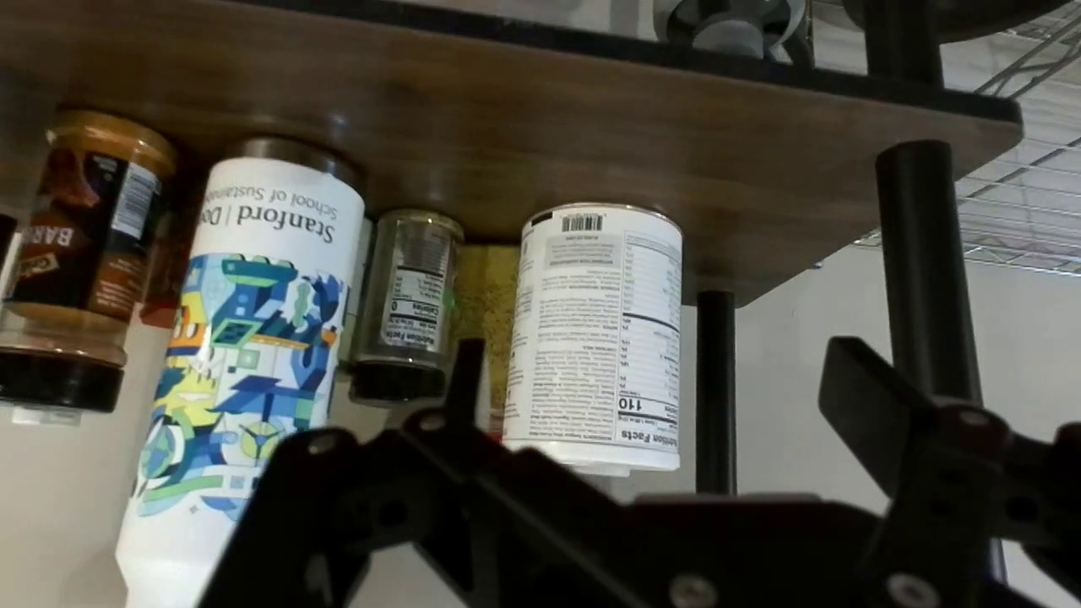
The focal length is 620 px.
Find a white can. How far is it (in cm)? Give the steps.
Pixel: (594, 340)
Opposite edges: (512, 337), (679, 340)
Size in the image = sqrt((679 - 512)^2 + (340 - 337)^2) = 167 px
Real size: about 9.5 cm
Depth = focal length * real size / size in the image = 620 * 9.5 / 167 = 35.3 cm
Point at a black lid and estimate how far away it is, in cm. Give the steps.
Pixel: (54, 381)
Opposite edges: (58, 406), (62, 356)
Size in the image = sqrt((62 - 58)^2 + (406 - 356)^2) = 50 px
Real size: about 2.2 cm
Depth = focal length * real size / size in the image = 620 * 2.2 / 50 = 27.3 cm
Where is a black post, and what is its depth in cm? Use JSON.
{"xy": [714, 423], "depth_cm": 46.5}
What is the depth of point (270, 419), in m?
0.273
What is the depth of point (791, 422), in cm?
63.9
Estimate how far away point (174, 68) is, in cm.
25.9
